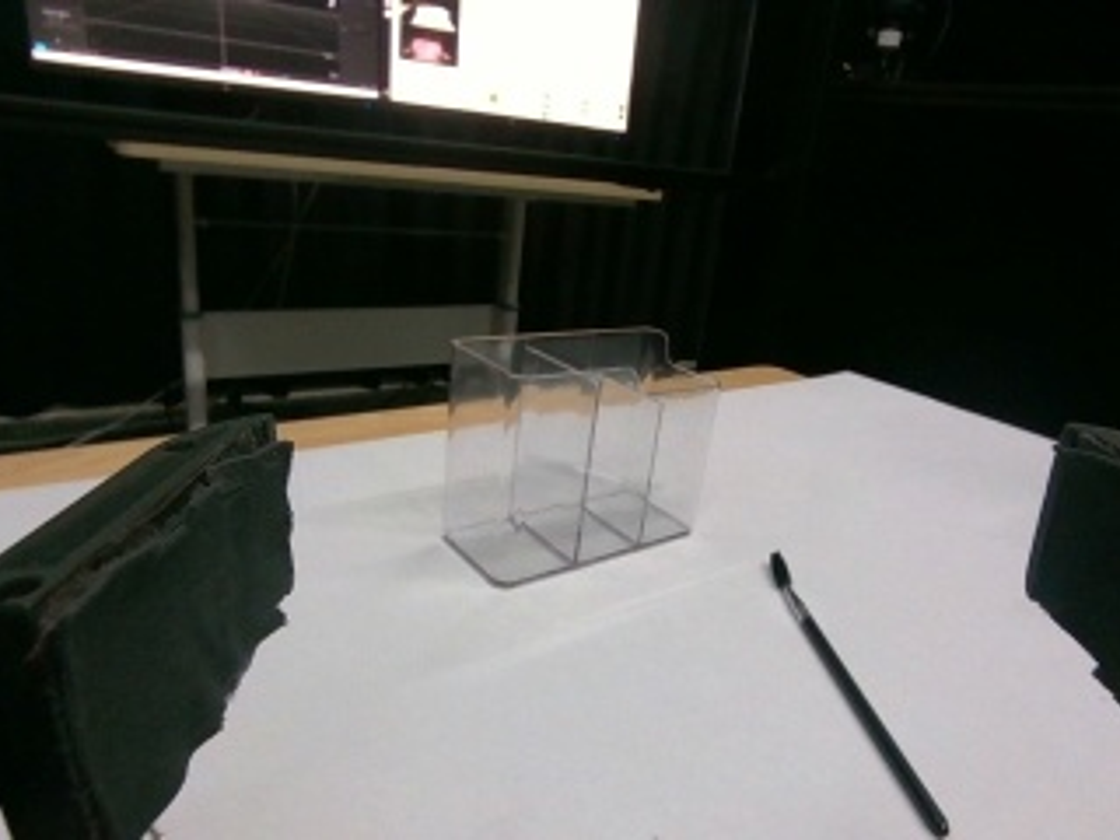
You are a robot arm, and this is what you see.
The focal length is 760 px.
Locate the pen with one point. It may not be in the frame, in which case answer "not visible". [859, 694]
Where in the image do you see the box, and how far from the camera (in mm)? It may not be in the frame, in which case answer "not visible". [582, 453], 345 millimetres
